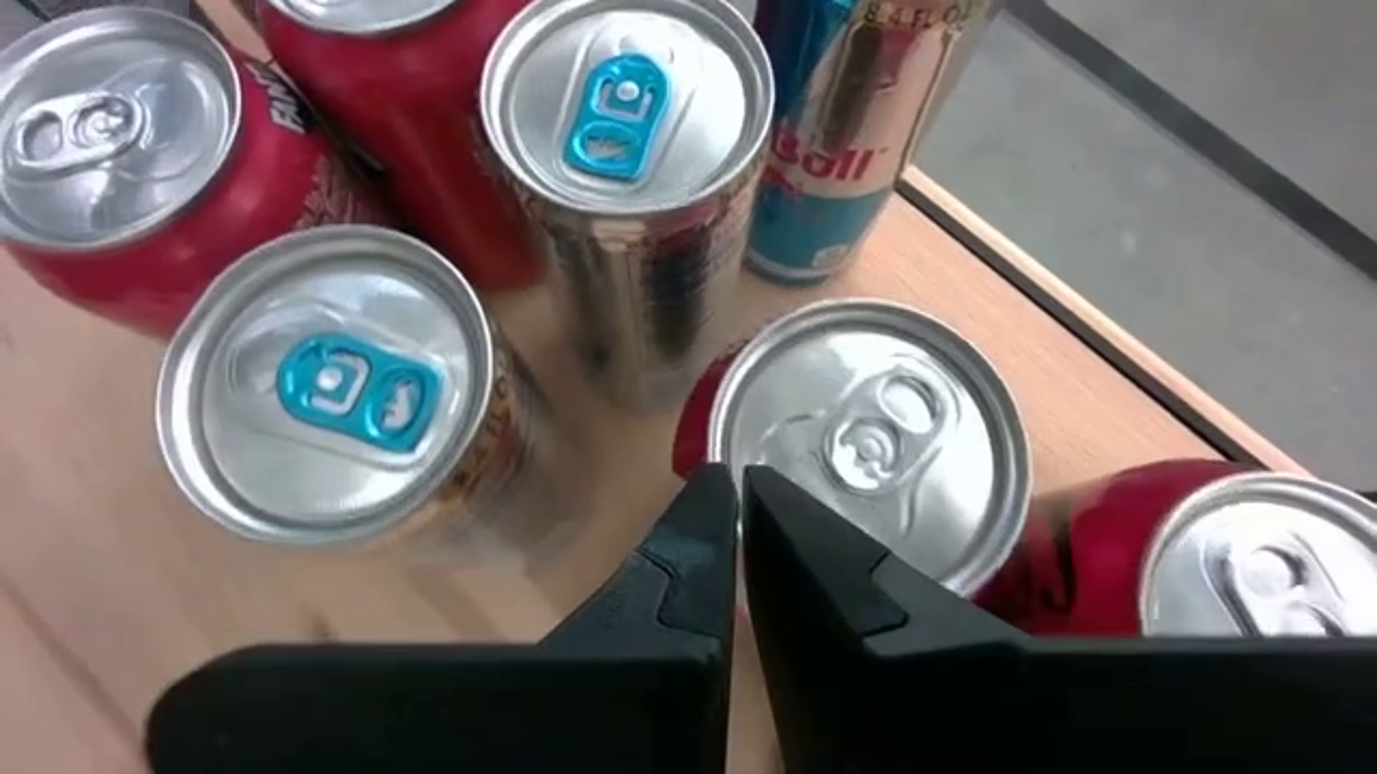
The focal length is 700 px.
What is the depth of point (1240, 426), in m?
0.283
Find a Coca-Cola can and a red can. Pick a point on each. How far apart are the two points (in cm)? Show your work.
Coca-Cola can: at (863, 400), depth ≈ 12.1 cm
Red can: at (168, 162), depth ≈ 13.3 cm
Gap across the image ≈ 13.8 cm
Depth gap = 13.3 - 12.1 = 1.2 cm
Straight-line distance = √(gap across the image² + depth gap²) = √(13.8² + 1.2²) = 13.9 cm
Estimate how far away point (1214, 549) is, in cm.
11.4
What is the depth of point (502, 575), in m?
0.273
